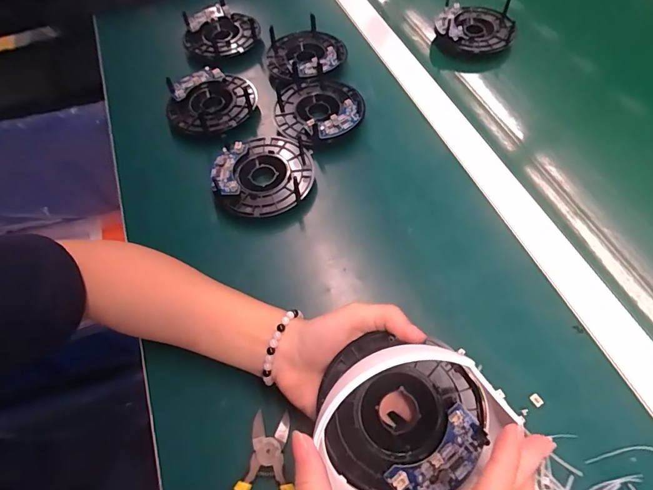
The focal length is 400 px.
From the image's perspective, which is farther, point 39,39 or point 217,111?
point 39,39

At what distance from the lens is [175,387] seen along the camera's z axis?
32.1cm

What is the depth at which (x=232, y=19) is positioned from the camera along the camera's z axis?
0.55 m

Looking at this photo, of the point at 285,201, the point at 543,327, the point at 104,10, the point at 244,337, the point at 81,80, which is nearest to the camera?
the point at 244,337

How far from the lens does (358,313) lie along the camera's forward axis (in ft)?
0.84

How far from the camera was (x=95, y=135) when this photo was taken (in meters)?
0.74

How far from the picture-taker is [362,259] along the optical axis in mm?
371

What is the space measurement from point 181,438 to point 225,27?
1.641 feet

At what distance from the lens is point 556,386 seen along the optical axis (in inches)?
12.01

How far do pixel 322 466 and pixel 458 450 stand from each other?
91mm

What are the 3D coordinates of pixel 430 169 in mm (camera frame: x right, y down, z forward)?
(110, -80, 421)

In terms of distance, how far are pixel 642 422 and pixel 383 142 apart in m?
0.34

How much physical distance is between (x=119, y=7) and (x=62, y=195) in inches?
15.22

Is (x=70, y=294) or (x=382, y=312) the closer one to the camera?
(x=382, y=312)

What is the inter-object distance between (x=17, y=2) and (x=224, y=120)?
0.40 metres

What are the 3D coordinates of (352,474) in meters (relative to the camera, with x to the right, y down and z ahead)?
(0.016, 0.143, 0.248)

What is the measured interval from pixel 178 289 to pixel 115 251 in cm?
6.5

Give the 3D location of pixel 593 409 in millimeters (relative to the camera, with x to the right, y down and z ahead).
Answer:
(198, 122, 296)

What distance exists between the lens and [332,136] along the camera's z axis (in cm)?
42.5

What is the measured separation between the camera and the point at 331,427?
25.3cm

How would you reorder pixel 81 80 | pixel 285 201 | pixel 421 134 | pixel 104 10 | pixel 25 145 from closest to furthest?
1. pixel 285 201
2. pixel 421 134
3. pixel 104 10
4. pixel 25 145
5. pixel 81 80

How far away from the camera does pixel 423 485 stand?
239 millimetres

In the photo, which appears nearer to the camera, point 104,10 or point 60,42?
point 104,10
